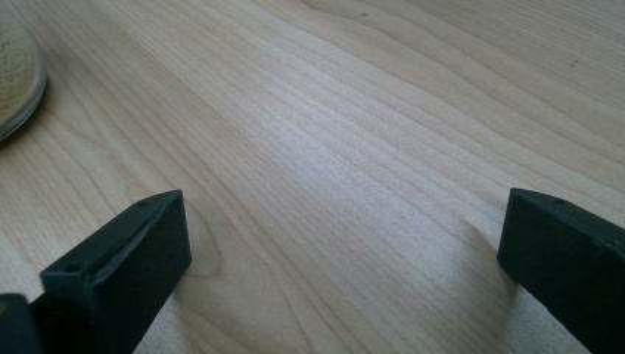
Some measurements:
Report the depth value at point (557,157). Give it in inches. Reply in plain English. Depth: 4.7 inches.
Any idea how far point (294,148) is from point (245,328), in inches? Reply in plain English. My estimate is 2.5 inches.
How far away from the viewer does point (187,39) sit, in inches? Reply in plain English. Point (187,39) sits about 5.9 inches away.
